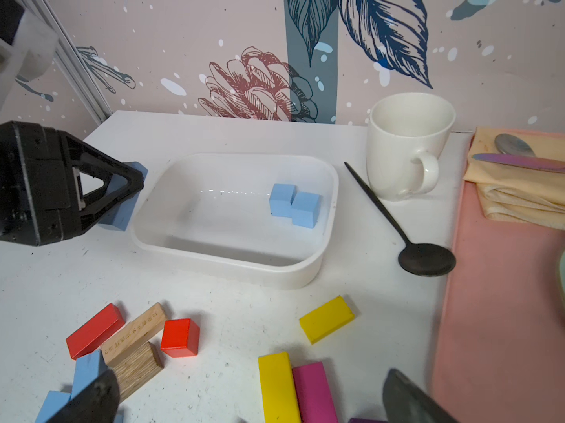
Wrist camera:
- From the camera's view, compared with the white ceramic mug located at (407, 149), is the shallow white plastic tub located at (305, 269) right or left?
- Left.
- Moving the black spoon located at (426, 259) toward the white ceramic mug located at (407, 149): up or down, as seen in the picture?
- Up.
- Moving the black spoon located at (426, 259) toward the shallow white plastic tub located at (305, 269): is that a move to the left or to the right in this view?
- Left.
